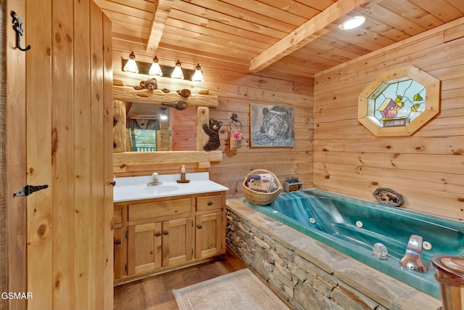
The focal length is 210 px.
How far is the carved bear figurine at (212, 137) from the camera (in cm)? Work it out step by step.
Edge pixels: (212, 119), (212, 150)
Actual size: about 38.6 cm
Apparent size = 150 - 119 = 31 px
Depth = focal length * actual size / apparent size = 210 * 38.6 / 31 = 261.5 cm
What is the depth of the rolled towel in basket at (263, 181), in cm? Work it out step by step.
Edge pixels: (246, 184), (276, 184)
Actual size: about 34.1 cm
Apparent size = 276 - 246 = 30 px
Depth = focal length * actual size / apparent size = 210 * 34.1 / 30 = 238.7 cm
